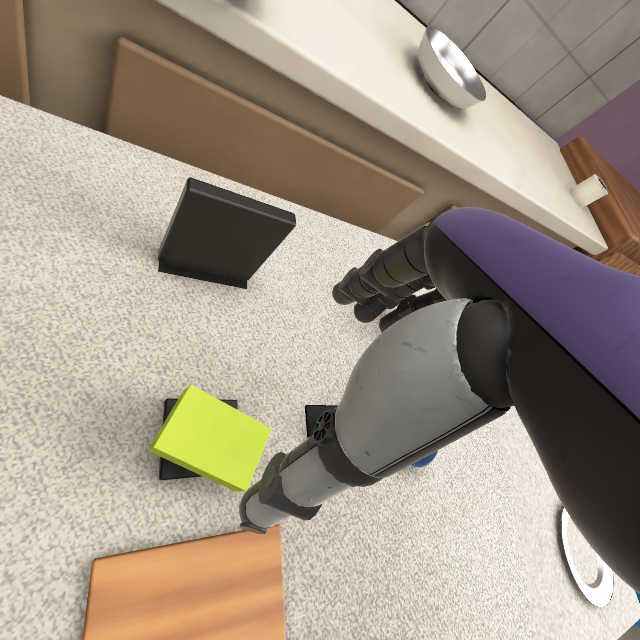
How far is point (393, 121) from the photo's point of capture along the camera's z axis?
2.637ft

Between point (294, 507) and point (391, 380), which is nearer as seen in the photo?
point (391, 380)

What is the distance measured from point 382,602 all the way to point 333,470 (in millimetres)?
526

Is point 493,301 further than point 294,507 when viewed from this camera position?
No

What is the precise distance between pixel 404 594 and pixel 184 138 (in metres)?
0.998

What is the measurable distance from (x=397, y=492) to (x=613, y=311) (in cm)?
62.6

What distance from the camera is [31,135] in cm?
51.1

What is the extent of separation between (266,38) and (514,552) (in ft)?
3.629

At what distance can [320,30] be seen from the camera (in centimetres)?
72.4

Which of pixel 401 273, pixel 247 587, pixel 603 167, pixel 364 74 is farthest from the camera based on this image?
pixel 603 167

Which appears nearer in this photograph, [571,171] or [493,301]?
[493,301]

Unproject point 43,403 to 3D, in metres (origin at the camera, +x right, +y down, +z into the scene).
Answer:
(-0.314, 0.095, 0.404)

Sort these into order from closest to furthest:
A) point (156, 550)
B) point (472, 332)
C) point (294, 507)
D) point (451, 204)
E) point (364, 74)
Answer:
point (472, 332), point (294, 507), point (156, 550), point (364, 74), point (451, 204)

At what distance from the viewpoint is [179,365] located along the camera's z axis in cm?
50.4

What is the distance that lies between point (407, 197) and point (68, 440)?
1008 mm

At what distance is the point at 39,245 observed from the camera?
46.2 centimetres

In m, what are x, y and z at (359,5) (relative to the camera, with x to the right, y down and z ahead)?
(0.101, -0.800, 0.903)

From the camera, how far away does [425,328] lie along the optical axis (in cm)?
12.9

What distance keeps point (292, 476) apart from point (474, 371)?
0.377 ft

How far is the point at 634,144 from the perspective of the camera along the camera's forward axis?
2329 mm

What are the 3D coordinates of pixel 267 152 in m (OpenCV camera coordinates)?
(-0.130, -0.414, 0.877)

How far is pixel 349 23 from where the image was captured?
0.822 m

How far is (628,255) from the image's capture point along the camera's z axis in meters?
1.507
